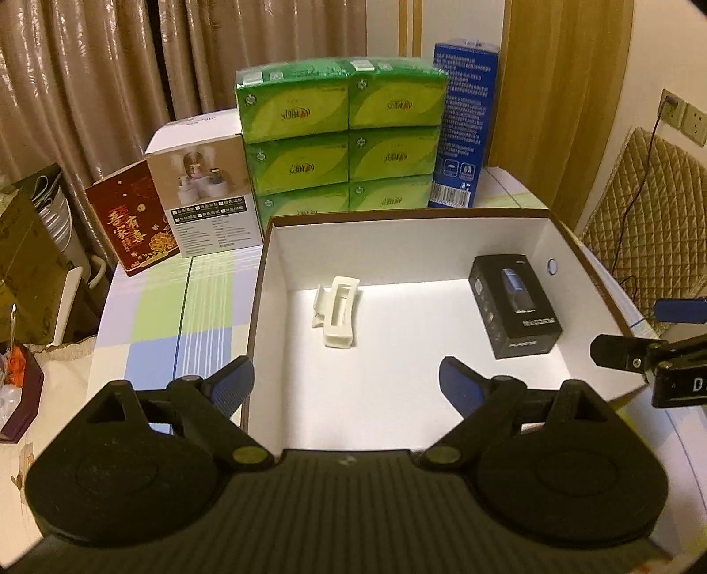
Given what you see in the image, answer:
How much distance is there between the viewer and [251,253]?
48.1cm

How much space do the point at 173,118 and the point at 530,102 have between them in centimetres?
124.0

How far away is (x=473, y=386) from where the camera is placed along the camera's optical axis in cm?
10.1

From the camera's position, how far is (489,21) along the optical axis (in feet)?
1.29

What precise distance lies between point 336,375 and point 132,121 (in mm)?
1310

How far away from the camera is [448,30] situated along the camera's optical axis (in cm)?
48.4

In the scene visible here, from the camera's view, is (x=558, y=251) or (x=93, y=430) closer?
(x=93, y=430)

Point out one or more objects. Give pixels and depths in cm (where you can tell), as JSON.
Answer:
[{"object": "white carton", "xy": [203, 194], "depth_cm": 40.7}, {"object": "cream hair clip", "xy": [337, 311], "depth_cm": 37.6}, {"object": "blue milk carton", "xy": [464, 124], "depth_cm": 37.6}, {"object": "quilted chair", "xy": [654, 212]}, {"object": "red packet", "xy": [131, 221], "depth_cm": 38.9}, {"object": "black product box", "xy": [515, 305], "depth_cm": 34.6}]

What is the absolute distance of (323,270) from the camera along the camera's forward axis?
1.325ft

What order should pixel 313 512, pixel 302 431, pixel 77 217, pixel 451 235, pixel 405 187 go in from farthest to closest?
pixel 77 217 > pixel 405 187 > pixel 451 235 > pixel 302 431 > pixel 313 512

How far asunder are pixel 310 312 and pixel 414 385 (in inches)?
6.02

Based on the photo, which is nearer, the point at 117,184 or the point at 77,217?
the point at 117,184

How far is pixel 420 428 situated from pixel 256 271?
11.95 inches

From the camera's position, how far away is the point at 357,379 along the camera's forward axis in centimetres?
33.6

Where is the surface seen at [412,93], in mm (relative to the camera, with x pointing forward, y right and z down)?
(354, 79, -234)

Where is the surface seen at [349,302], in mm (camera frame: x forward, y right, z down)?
(376, 2, 22)

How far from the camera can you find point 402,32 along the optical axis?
59.6cm

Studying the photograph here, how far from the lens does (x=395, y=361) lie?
35.3cm
